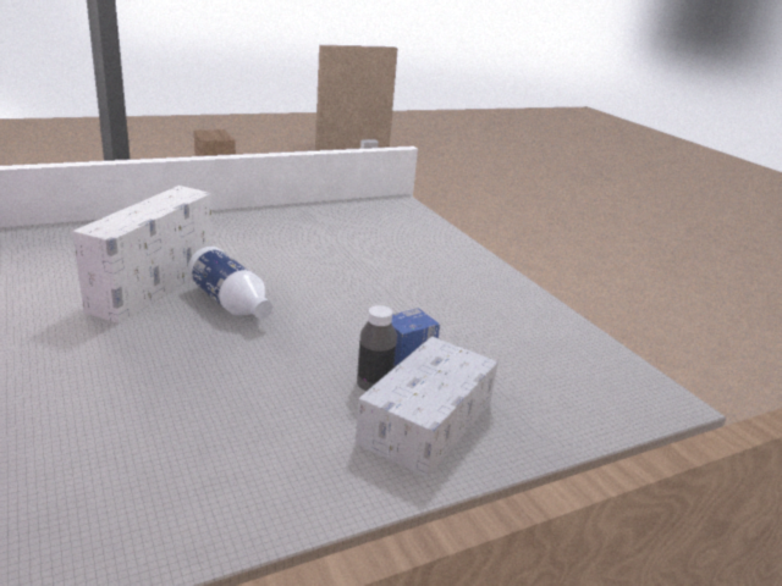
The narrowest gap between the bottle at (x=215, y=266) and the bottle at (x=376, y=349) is 6.9 inches.
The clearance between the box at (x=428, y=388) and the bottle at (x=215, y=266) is 9.8 inches.
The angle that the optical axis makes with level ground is 27°.
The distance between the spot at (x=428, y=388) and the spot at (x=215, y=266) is 16.7 inches.
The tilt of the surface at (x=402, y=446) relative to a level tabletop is 90°.
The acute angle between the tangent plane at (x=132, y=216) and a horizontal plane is 0°.
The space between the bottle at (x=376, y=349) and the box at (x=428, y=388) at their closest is 1.0 inches.
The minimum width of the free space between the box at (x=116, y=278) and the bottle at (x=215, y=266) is 0.8 inches.
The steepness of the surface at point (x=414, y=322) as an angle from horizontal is 1°.
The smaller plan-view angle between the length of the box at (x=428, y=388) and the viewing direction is 29°.
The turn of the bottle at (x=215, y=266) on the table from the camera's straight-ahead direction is 43°.
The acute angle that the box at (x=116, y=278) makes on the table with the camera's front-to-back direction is 18°.
